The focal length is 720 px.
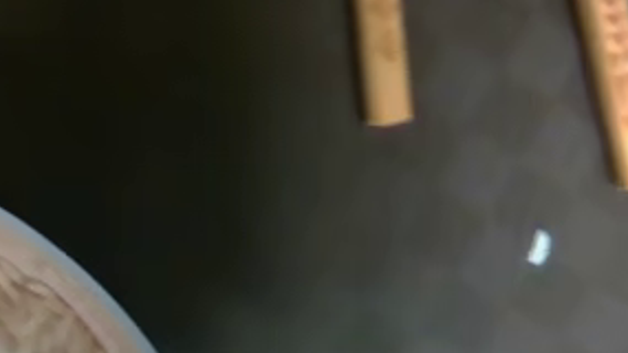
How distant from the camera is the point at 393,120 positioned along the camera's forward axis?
13.6 centimetres

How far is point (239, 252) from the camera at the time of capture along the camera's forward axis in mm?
131

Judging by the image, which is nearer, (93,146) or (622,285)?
(93,146)

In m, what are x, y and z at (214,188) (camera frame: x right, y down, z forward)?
(-0.018, 0.002, 0.130)

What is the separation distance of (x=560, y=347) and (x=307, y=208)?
0.055 metres

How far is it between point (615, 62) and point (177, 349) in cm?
9.6

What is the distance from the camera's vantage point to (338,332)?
0.135 metres

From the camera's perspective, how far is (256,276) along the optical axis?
0.432ft

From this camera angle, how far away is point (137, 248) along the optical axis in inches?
4.97

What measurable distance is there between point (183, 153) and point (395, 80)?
40 millimetres

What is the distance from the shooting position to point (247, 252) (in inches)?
5.17

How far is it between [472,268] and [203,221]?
0.051 m

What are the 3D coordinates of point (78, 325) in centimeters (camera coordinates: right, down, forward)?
(-3.7, 2.4, 10.8)

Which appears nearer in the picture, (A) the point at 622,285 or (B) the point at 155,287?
(B) the point at 155,287

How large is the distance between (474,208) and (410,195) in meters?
0.012

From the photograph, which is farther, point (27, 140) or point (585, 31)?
point (585, 31)

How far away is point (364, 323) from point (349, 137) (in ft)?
0.113

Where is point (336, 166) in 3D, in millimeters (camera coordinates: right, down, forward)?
(3, -2, 135)

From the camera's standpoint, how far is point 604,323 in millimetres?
147

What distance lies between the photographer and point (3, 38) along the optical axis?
12.1 cm

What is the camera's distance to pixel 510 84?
0.142 meters
